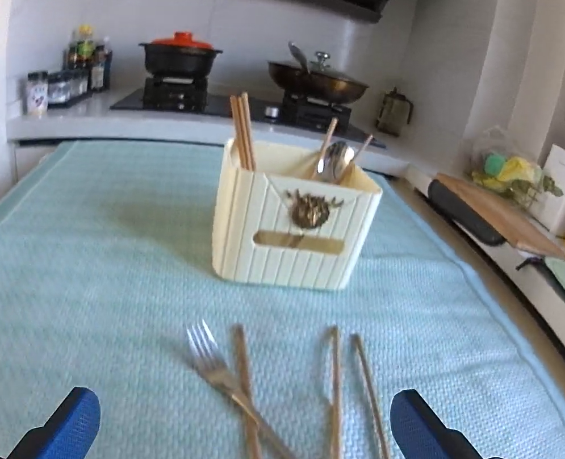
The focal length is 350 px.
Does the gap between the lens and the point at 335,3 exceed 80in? No
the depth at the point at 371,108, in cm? 139.3cm
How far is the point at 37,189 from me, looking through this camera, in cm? 46.4cm
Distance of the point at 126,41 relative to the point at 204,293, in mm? 1167mm
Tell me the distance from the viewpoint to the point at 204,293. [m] 0.342m
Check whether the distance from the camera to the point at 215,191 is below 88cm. Yes
